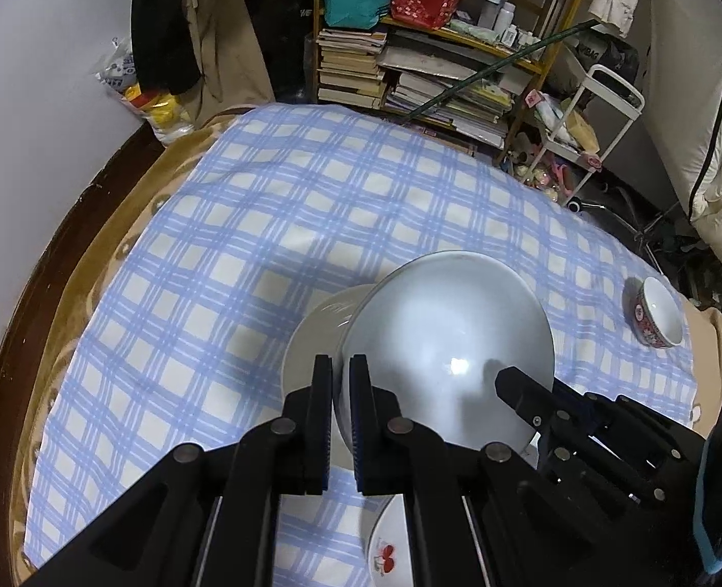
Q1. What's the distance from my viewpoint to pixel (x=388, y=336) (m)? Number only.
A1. 0.157

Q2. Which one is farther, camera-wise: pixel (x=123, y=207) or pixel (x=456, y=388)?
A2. pixel (x=123, y=207)

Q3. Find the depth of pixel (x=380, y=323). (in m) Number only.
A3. 0.150

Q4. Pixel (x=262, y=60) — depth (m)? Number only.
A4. 0.711

